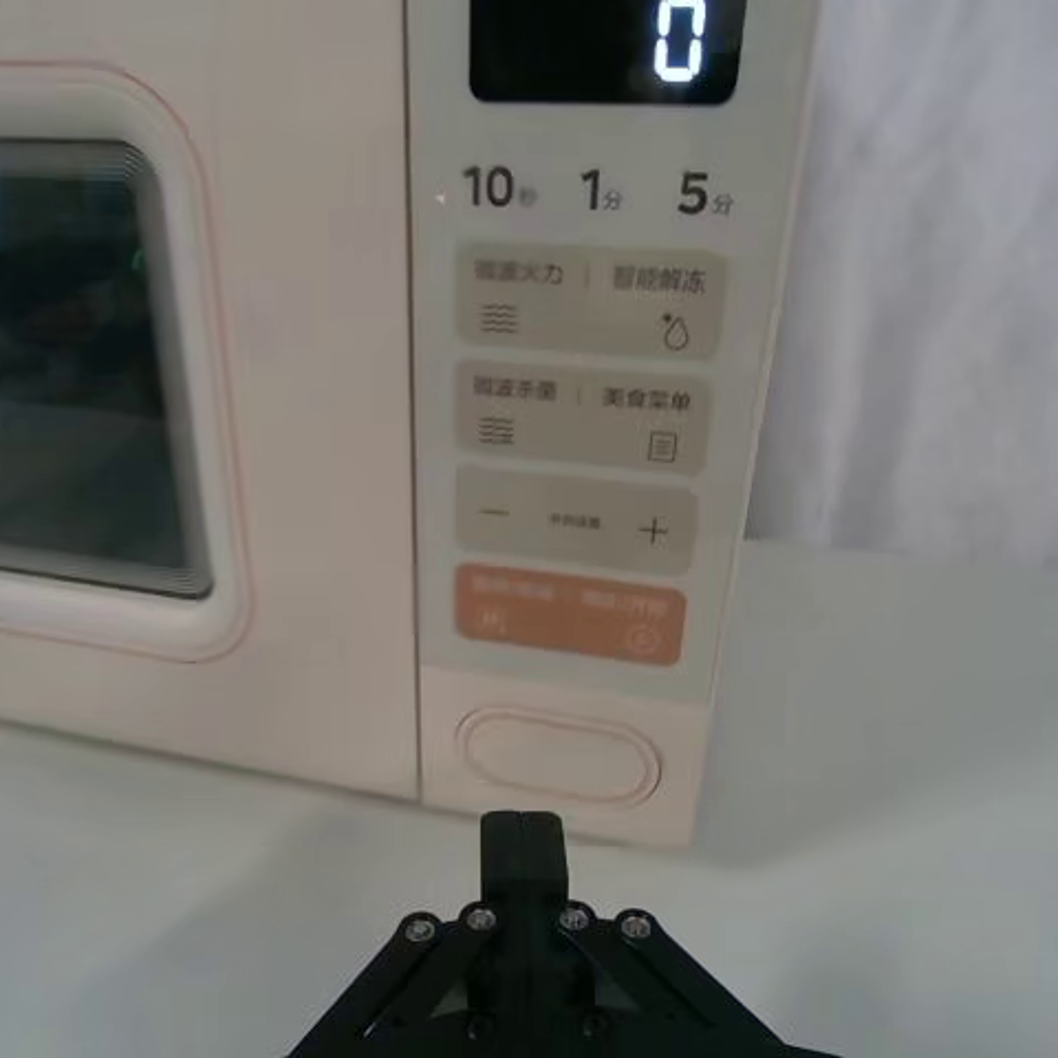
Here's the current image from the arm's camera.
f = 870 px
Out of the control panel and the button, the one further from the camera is the button.
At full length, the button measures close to 57 millimeters.
